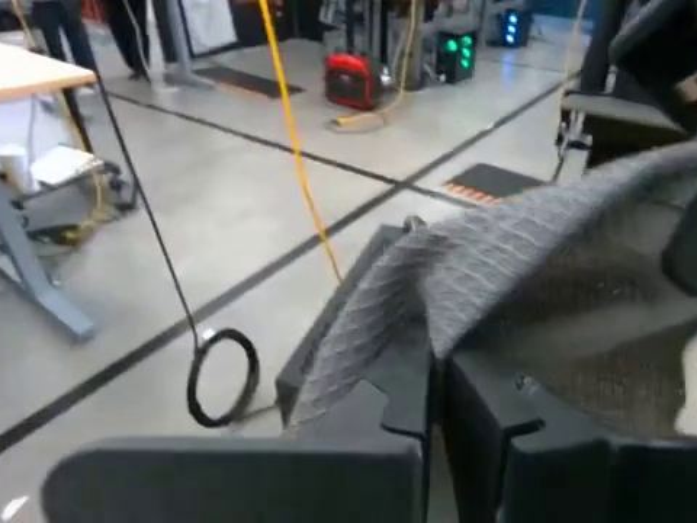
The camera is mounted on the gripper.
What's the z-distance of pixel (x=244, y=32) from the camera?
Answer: It's about 548.4cm away.
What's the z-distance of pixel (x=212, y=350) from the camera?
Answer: It's about 167.7cm away.
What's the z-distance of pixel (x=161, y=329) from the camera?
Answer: It's about 184.0cm away.
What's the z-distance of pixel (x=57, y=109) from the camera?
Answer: It's about 273.4cm away.
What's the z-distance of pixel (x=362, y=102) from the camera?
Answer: It's about 407.6cm away.
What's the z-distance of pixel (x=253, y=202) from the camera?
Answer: It's about 269.4cm away.
